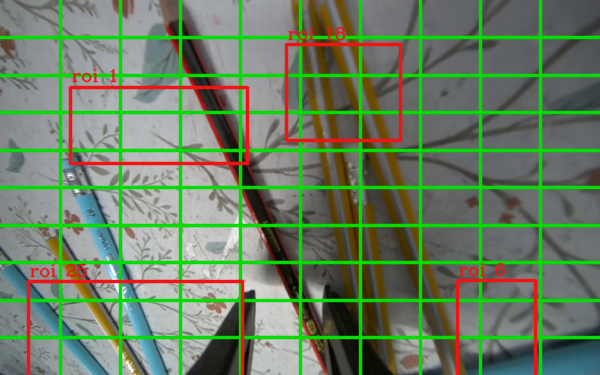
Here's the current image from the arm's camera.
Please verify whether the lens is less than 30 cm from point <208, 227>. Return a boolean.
True
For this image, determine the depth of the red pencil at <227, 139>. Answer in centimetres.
8.0
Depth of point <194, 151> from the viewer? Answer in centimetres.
9.2
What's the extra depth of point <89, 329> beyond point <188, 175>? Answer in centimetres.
8.3
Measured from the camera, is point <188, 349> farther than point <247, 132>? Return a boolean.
True
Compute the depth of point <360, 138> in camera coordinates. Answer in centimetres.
7.1
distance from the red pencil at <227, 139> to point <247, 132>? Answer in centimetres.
0.8
